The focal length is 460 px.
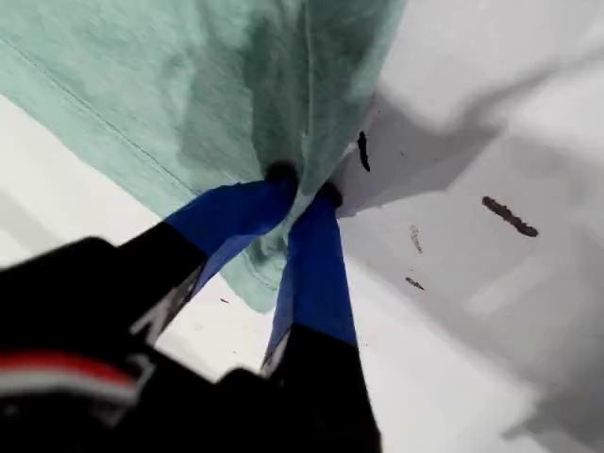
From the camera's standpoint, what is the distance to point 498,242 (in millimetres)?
142

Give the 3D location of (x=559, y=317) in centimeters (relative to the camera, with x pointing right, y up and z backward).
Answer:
(8.4, -2.9, -15.1)

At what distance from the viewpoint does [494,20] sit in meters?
0.103

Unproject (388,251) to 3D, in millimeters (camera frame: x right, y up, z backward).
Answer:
(31, -9, -160)

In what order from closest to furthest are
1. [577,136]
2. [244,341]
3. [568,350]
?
[577,136] → [568,350] → [244,341]

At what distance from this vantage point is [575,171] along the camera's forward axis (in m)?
0.120

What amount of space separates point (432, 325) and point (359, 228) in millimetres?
51

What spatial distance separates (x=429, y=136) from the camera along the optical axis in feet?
0.421

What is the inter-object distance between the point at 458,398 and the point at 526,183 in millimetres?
110

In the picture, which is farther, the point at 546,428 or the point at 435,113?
the point at 546,428

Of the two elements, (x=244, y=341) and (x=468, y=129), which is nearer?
(x=468, y=129)

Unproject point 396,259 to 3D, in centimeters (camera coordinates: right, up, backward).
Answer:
(3.4, -1.1, -16.1)

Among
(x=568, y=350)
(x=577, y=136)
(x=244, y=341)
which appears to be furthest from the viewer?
(x=244, y=341)

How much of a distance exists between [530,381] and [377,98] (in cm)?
12.2

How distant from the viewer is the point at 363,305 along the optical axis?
18.2 centimetres

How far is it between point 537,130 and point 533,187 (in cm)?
1.7

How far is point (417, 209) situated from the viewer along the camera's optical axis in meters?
0.145

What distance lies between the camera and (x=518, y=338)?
0.538ft

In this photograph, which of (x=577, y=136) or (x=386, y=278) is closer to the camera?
(x=577, y=136)

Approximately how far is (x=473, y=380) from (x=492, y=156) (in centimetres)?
10.3

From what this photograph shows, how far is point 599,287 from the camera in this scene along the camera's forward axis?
5.43 inches

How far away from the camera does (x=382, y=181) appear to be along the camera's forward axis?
5.62 inches

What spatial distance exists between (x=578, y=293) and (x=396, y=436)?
0.129m
